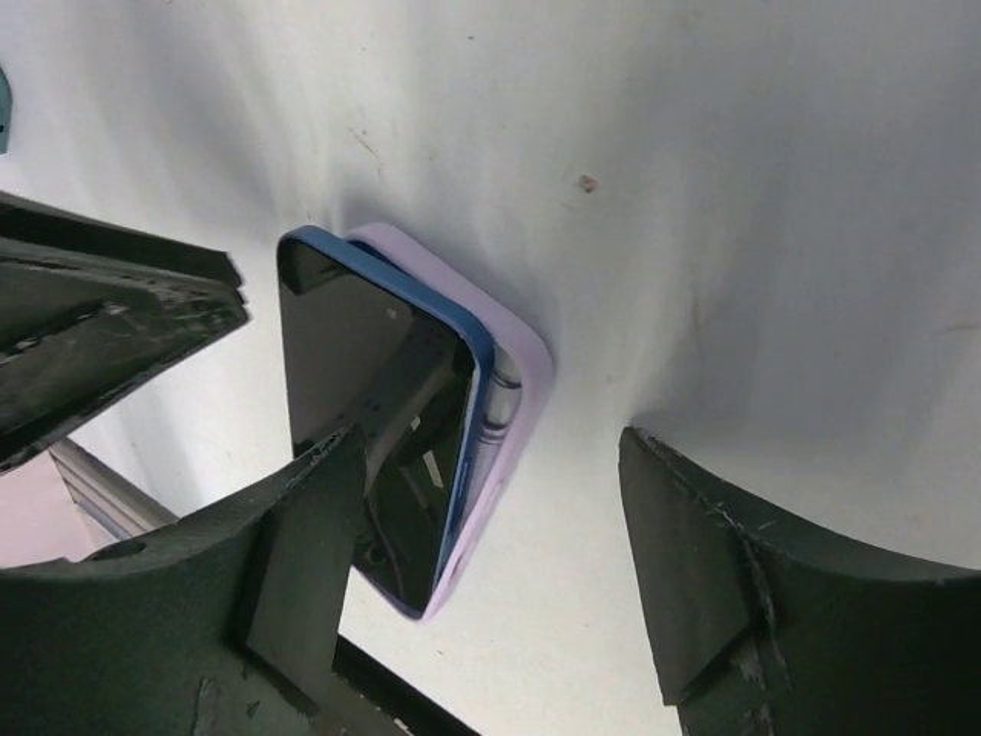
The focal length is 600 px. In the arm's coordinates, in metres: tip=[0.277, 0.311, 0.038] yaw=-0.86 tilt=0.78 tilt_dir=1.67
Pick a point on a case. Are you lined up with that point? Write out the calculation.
Case: at (514, 368)
Where the gripper would land if it went straight down: (534, 398)
Gap right in the image ≈ -0.010 m
Gap up in the image ≈ 0.005 m
Image right, in the arm's axes = (cos(yaw), sin(yaw)) = (cos(-0.86), sin(-0.86)) = (0.652, -0.758)
Image up, in the arm's axes = (-sin(yaw), cos(yaw)) = (0.758, 0.652)
Move = gap right × image right + gap up × image up = -0.010 × (0.652, -0.758) + 0.005 × (0.758, 0.652) = (-0.003, 0.011) m
New position = tip + move = (0.277, 0.311) + (-0.003, 0.011) = (0.274, 0.322) m
Length of the move = √((-0.003)² + 0.011²) = 0.011 m
Lined up (within 0.02 m)? 0.011 < 0.02, so yes
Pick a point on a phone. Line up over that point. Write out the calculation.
Phone: at (360, 353)
Where the gripper would land if it went straight down: (534, 398)
Gap right in the image ≈ -0.050 m
Gap up in the image ≈ 0.006 m
Image right, in the arm's axes = (cos(yaw), sin(yaw)) = (cos(-0.86), sin(-0.86)) = (0.652, -0.758)
Image up, in the arm's axes = (-sin(yaw), cos(yaw)) = (0.758, 0.652)
Move = gap right × image right + gap up × image up = -0.050 × (0.652, -0.758) + 0.006 × (0.758, 0.652) = (-0.028, 0.042) m
New position = tip + move = (0.277, 0.311) + (-0.028, 0.042) = (0.249, 0.353) m
Length of the move = √((-0.028)² + 0.042²) = 0.050 m
Already lined up (within 0.02 m)? 0.050 ≥ 0.02, so no
